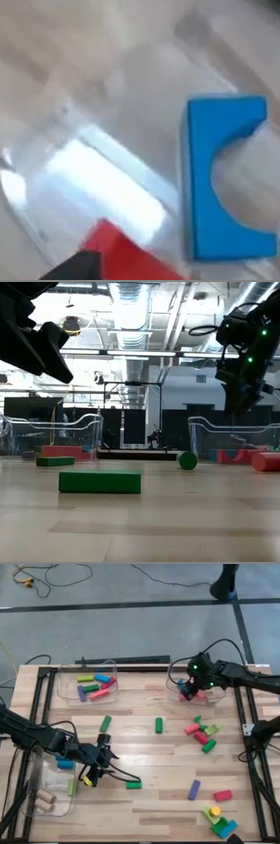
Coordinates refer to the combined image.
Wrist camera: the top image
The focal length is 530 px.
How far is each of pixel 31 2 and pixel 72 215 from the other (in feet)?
0.327

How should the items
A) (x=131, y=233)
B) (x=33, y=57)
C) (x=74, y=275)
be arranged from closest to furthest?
(x=74, y=275) → (x=131, y=233) → (x=33, y=57)

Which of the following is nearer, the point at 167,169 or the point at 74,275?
the point at 74,275

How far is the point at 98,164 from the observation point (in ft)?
0.751

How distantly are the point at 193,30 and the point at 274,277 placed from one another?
4.55 inches

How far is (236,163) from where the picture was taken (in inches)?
9.06

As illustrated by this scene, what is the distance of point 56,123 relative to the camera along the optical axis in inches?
9.20

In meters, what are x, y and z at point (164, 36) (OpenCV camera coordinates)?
(0.011, -0.046, 0.246)

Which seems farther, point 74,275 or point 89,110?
point 89,110

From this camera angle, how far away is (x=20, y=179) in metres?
0.227

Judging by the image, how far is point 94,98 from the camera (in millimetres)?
237

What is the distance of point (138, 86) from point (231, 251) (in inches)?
3.42

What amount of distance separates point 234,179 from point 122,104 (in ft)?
0.195

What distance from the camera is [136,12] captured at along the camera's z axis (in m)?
0.249

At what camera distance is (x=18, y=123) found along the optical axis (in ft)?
0.766

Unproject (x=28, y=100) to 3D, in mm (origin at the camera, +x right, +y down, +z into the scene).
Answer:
(-48, -17, 236)

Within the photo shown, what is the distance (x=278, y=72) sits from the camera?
0.794 feet

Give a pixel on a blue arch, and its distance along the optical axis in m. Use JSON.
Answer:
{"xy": [205, 197], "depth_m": 0.194}
